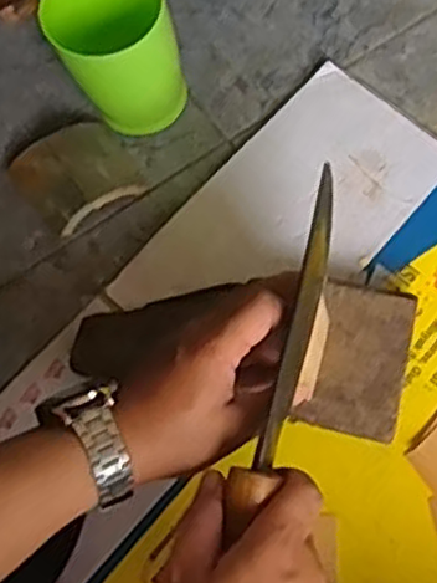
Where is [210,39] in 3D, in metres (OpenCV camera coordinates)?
(-0.007, -0.226, 0.708)

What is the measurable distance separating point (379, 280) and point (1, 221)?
0.309 m

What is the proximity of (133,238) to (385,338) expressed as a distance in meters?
0.224

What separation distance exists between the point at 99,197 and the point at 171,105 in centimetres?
10.3

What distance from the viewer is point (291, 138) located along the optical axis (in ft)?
2.156

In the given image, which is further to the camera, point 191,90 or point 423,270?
point 191,90

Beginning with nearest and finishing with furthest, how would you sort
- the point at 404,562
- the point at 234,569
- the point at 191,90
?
the point at 234,569, the point at 404,562, the point at 191,90

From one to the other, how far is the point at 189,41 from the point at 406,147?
0.218 m

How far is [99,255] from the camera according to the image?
65.8 cm

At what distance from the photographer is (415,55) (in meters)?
0.679

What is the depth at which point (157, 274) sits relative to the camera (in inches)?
25.15

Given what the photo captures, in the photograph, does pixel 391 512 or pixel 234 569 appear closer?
pixel 234 569

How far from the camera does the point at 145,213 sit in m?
0.668

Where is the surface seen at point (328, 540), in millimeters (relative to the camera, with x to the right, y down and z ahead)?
(77, 170, 562)

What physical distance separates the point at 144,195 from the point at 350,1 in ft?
0.851

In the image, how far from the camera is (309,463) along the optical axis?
0.574m

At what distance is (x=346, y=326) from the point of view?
57.8cm

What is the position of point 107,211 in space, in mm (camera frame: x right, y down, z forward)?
(-90, -66, 669)

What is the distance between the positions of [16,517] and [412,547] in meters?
0.276

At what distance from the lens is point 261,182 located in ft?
2.122

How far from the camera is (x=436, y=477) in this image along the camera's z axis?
0.564 meters

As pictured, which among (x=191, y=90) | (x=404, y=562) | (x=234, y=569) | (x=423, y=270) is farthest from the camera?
(x=191, y=90)
